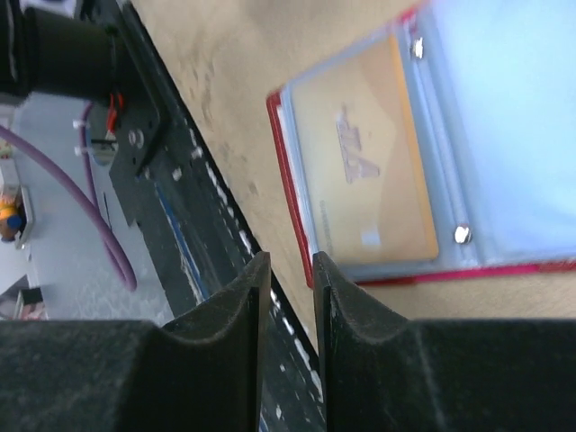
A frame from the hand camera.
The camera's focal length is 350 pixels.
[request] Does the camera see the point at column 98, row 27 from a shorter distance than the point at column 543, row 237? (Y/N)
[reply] N
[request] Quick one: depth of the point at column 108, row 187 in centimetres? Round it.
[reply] 35 centimeters
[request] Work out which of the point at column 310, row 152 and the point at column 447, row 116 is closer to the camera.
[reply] the point at column 447, row 116
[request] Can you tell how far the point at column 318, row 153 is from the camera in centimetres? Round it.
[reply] 17 centimeters
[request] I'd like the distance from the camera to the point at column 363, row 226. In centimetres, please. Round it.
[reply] 16 centimeters
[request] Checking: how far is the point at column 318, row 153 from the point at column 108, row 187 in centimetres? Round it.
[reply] 26 centimeters
